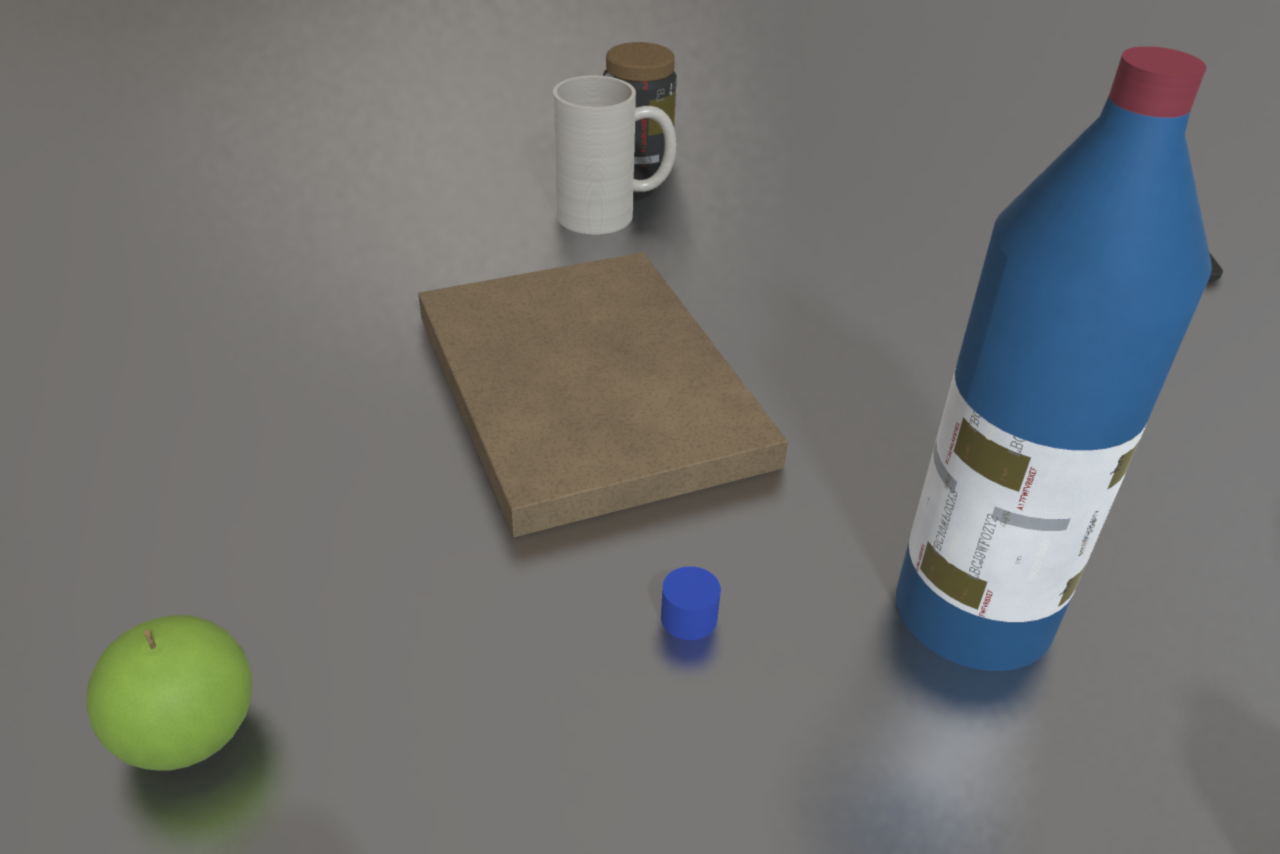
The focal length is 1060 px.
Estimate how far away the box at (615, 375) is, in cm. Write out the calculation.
True span ≈ 18.3 cm
Endpoints: (462, 415), (717, 350)
Span in pixels = √((717 - 462)² + (415 - 350)²) = 263 px
Depth = focal length × true span / span in pixels = 1060 × 18.3 / 263 = 73.8 cm
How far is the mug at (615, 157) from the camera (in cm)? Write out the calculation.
True span ≈ 12.5 cm
Endpoints: (613, 78), (617, 230)
Span in pixels = √((617 - 613)² + (230 - 78)²) = 152 px
Depth = focal length × true span / span in pixels = 1060 × 12.5 / 152 = 87.2 cm
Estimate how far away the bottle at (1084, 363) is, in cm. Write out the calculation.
True span ≈ 8.5 cm
Endpoints: (970, 314), (1158, 395)
Span in pixels = √((1158 - 970)² + (395 - 314)²) = 205 px
Depth = focal length × true span / span in pixels = 1060 × 8.5 / 205 = 44.0 cm
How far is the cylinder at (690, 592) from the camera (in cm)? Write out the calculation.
True span ≈ 3.9 cm
Endpoints: (688, 639), (692, 566)
Span in pixels = √((692 - 688)² + (639 - 566)²) = 73 px
Depth = focal length × true span / span in pixels = 1060 × 3.9 / 73 = 56.6 cm
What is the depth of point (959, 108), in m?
1.14
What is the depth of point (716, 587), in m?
0.57
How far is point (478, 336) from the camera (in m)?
0.75
